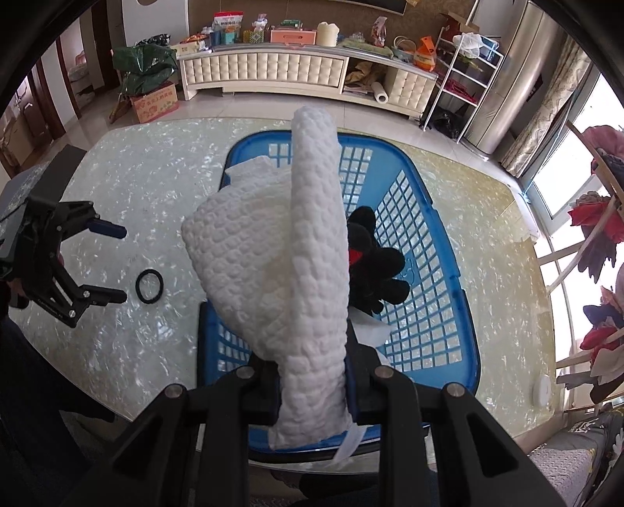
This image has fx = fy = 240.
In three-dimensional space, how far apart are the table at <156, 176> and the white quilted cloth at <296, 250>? ~41.4 centimetres
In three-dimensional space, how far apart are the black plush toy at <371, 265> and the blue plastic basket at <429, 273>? ~5.6 centimetres
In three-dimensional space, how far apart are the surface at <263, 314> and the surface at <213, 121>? ~51.7 centimetres
